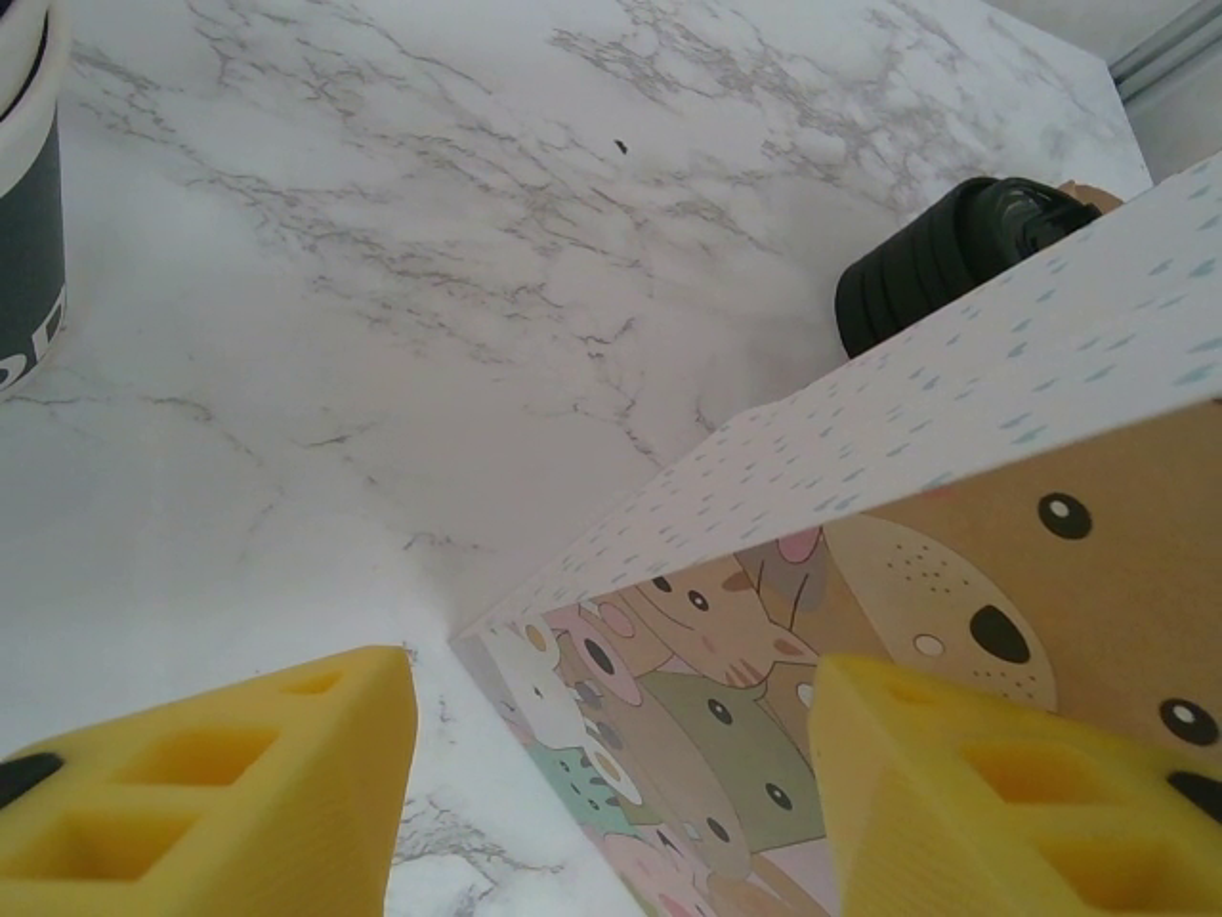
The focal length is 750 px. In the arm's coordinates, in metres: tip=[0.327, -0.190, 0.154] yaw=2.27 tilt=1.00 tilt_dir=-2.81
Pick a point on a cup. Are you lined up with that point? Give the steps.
Cup: at (31, 214)
Spot straight below the gripper: (372, 721)
Offset right in the picture ≈ -0.092 m
Offset up in the picture ≈ 0.085 m
Picture right, in the arm's axes = (cos(yaw), sin(yaw)) = (cos(2.27), sin(2.27)) = (-0.644, 0.765)
Picture up, in the arm's axes = (-sin(yaw), cos(yaw)) = (-0.765, -0.644)
Move = offset right × picture right + offset up × picture up = -0.092 × (-0.644, 0.765) + 0.085 × (-0.765, -0.644) = (-0.006, -0.125) m
New position = tip + move = (0.327, -0.190) + (-0.006, -0.125) = (0.321, -0.315) m
Length of the move = √((-0.006)² + (-0.125)²) = 0.125 m
Lined up (within 0.02 m)? 0.125 ≥ 0.02, so no
